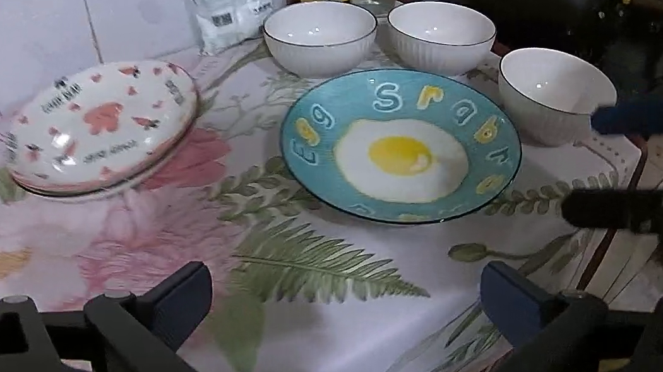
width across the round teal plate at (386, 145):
195 millimetres
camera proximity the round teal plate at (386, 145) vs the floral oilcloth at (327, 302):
the floral oilcloth
